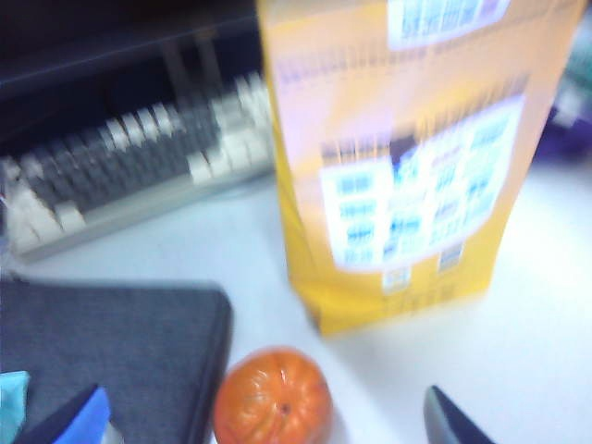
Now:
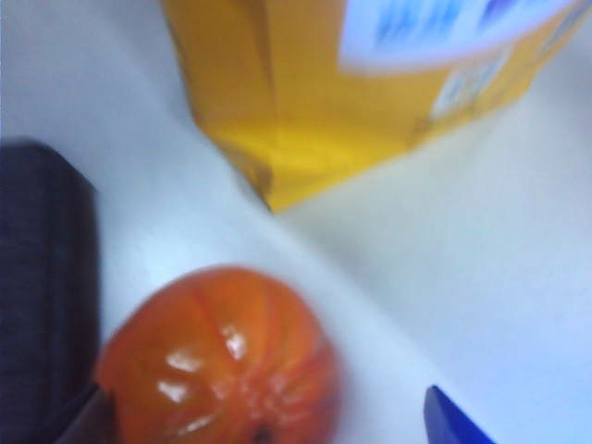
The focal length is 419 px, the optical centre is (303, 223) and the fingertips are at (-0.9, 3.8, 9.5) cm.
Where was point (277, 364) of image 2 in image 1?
[298, 384]
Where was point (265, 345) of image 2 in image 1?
[295, 376]
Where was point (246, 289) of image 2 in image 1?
[293, 355]
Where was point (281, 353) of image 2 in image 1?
[301, 381]
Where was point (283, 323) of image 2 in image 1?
[304, 370]
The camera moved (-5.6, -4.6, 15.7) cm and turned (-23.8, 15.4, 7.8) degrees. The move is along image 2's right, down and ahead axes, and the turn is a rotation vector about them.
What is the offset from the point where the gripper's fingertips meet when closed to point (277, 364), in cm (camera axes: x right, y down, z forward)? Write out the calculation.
Match in image 1: (298, 384)
Lens distortion: small
Without the rotation = (298, 384) rotated by (23.8, -15.4, -7.8) degrees = (195, 211)
Disparity in y = 211 - 364 = -153 px
Pixels from centre = 211 - 223 = -12 px
Depth = (focal length * move down - pixels from centre * move ahead) / disparity = (419 * (-4.6) - (-12) * 15.7) / (-153) = (-1927.4 - (-188.4)) / (-153) = -1739 / (-153) = 11.4 cm
Right of the camera = (x - centre x) * depth / focal length = (277 - 303) * 11.4 / 419 = -0.7 cm
Down from the camera = (y - centre y) * depth / focal length = (364 - 223) * 11.4 / 419 = 3.8 cm
Offset = (right, down, depth) - fingertips = (-0.7, 3.8, 11.4) - (-0.9, 3.8, 9.5) = (0.2, 0.0, 1.9) cm
Between the fingers? no
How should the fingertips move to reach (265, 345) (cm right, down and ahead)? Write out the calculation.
Match in image 1: (295, 376)
Lens distortion: small
Without the rotation = (295, 376) rotated by (23.8, -15.4, -7.8) degrees = (191, 205)
Disparity in y = 205 - 345 = -140 px
Pixels from centre = 205 - 223 = -18 px
Depth = (focal length * move down - pixels from centre * move ahead) / disparity = (419 * (-4.6) - (-18) * 15.7) / (-140) = (-1927.4 - (-282.6)) / (-140) = -1644.8 / (-140) = 11.7 cm
Right of the camera = (x - centre x) * depth / focal length = (265 - 303) * 11.7 / 419 = -1.1 cm
Down from the camera = (y - centre y) * depth / focal length = (345 - 223) * 11.7 / 419 = 3.4 cm
Offset = (right, down, depth) - fingertips = (-1.1, 3.4, 11.7) - (-0.9, 3.8, 9.5) = (-0.2, -0.4, 2.2) cm
Between the fingers? no
